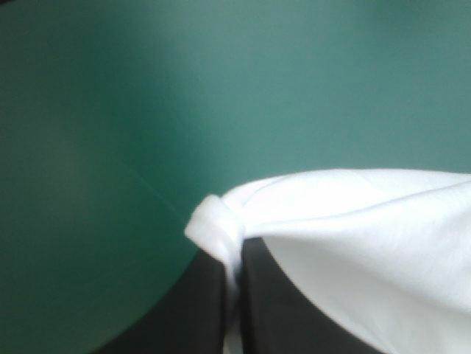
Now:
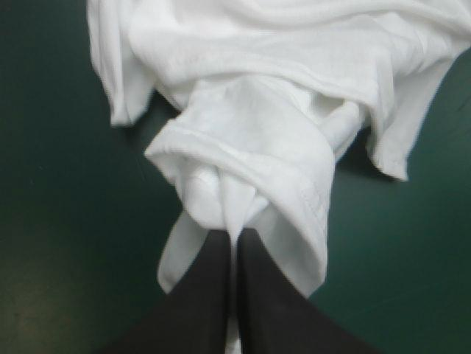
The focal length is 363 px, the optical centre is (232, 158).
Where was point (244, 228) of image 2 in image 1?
moved
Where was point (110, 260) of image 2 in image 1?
out of view
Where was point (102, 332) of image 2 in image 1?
out of view
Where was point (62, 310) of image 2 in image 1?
out of view
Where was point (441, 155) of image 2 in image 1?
out of view
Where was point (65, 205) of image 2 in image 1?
out of view
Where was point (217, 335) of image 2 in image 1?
on the gripper
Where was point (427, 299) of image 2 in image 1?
out of view
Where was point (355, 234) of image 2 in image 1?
out of view
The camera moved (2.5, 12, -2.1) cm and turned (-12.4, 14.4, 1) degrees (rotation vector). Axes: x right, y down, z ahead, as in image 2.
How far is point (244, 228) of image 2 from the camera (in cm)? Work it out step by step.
Same point in image 1: it moved, so can't triangulate
Estimated depth: about 11.6 cm
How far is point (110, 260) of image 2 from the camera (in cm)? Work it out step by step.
Same point in image 1: out of view, so can't triangulate
Estimated depth: about 29.8 cm
